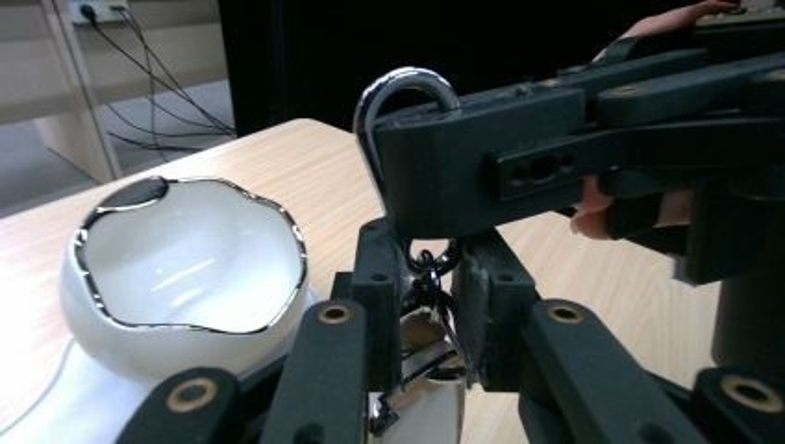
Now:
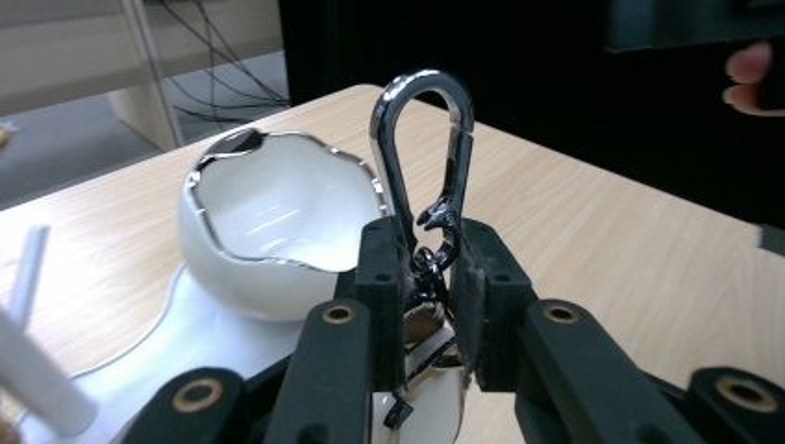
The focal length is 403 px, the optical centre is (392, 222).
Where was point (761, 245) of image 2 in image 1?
[675, 276]
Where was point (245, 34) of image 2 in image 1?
[189, 62]
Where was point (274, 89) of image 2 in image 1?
[219, 118]
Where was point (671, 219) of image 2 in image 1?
[596, 252]
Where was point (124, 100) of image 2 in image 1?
[54, 128]
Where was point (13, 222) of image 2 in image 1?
out of view
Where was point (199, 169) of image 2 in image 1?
[85, 226]
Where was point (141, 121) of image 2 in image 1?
[73, 149]
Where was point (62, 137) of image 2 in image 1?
out of view
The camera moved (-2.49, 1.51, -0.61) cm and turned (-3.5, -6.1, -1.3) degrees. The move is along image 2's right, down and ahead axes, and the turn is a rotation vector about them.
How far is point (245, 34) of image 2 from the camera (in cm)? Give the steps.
Match in image 1: (189, 62)
Lens distortion: small
Without the rotation = (189, 62) rotated by (3.5, 6.1, 1.3) degrees = (240, 37)
Parallax in x = 240 - 245 = -5 px, too small to triangulate
Estimated depth ~ 168.3 cm
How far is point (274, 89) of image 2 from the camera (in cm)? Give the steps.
Match in image 1: (219, 118)
Lens distortion: small
Without the rotation = (219, 118) rotated by (3.5, 6.1, 1.3) degrees = (268, 92)
Parallax in x = 268 - 274 = -6 px, too small to triangulate
Estimated depth ~ 202.0 cm
